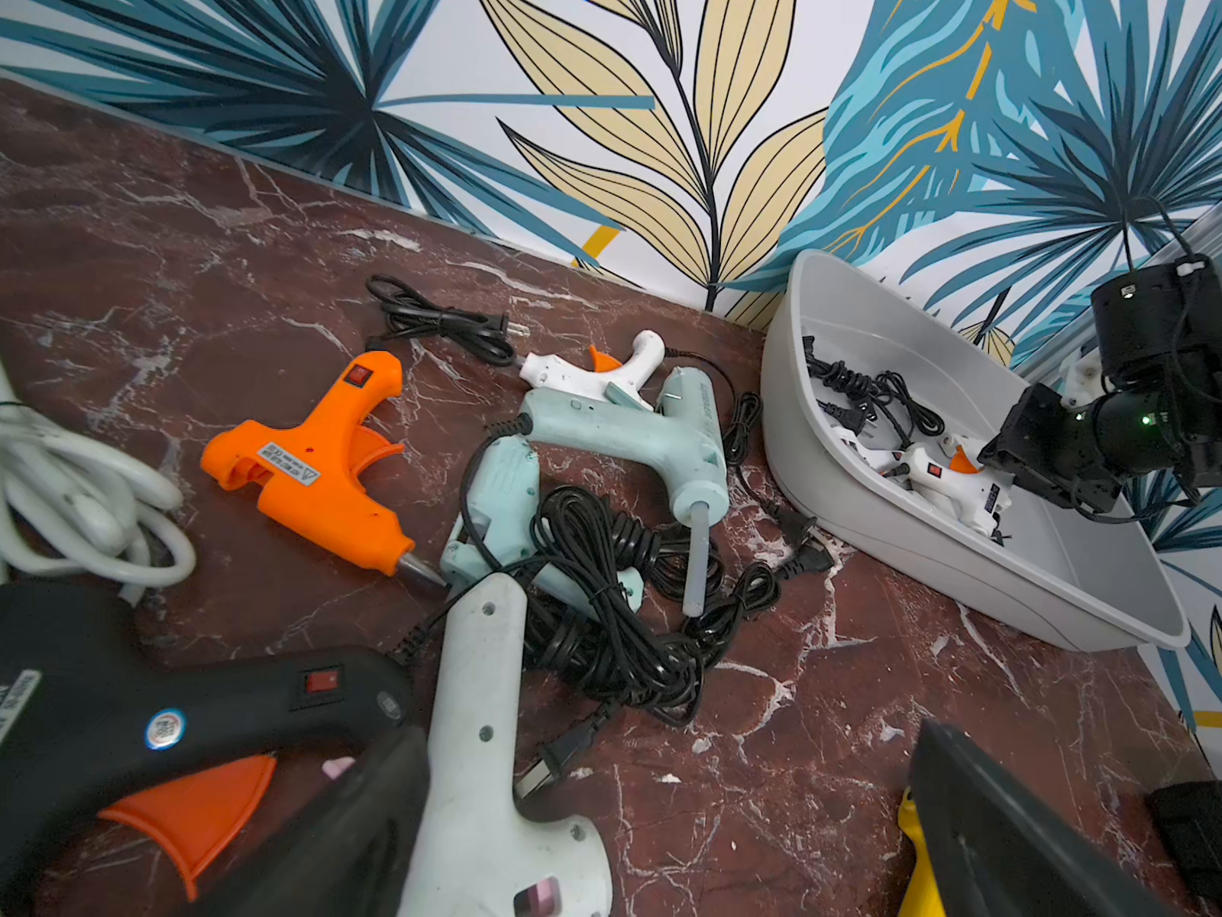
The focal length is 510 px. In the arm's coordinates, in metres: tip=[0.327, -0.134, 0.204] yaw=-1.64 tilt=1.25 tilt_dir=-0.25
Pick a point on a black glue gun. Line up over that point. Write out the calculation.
Black glue gun: pixel (82, 724)
Where the gripper would land: (474, 849)
Gap right in the picture ≈ -0.133 m
Gap up in the picture ≈ 0.025 m
Picture right, in the arm's axes = (cos(yaw), sin(yaw)) = (cos(-1.64), sin(-1.64)) = (-0.069, -0.998)
Picture up, in the arm's axes = (-sin(yaw), cos(yaw)) = (0.998, -0.069)
Move = gap right * picture right + gap up * picture up = -0.133 * (-0.069, -0.998) + 0.025 * (0.998, -0.069) = (0.034, 0.131) m
New position = tip + move = (0.327, -0.134) + (0.034, 0.131) = (0.361, -0.003) m
Length of the move = sqrt(0.034^2 + 0.131^2) = 0.135 m
Lined up before moving (within 0.02 m)? 0.135 >= 0.02, so no
